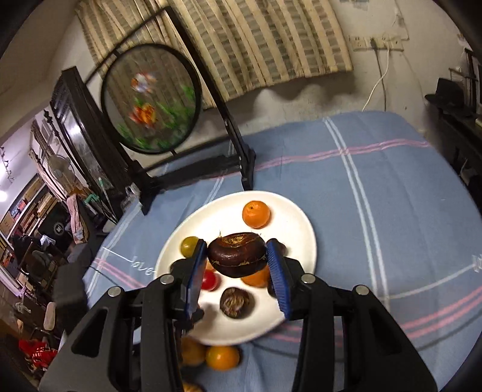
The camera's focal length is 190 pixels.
1. What is the direct line distance between the white plate at <290, 226> and the dark round fruit at <236, 304>? In m, please. Leave out the unit.
0.133
2. At what distance from the camera does the white plate at <290, 226> appear? In m, please. Leave out the unit.
0.262
3. Confirm or deny: the orange tomato at <256, 214> is wider than 0.02 m. (Y/N)
Y
4. Which has the larger depth value, the dark round fruit at <236, 304> or the orange tomato at <256, 214>?
orange tomato
